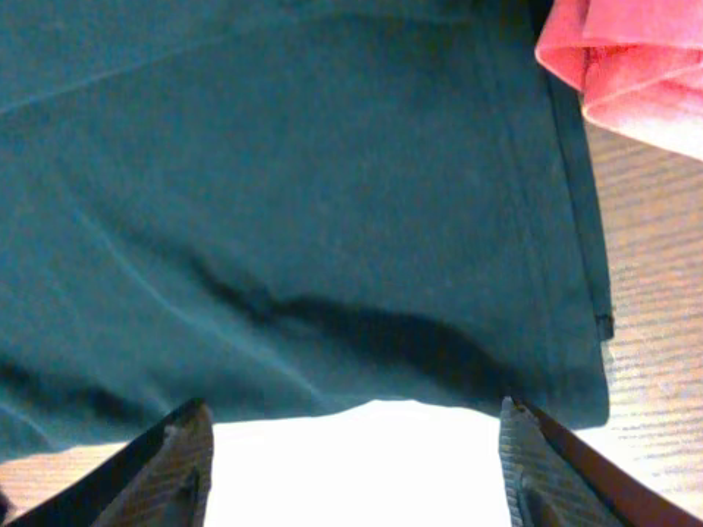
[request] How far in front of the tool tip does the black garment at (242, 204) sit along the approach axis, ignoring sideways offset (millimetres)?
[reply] 114
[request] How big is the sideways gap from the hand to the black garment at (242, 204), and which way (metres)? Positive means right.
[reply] -0.046
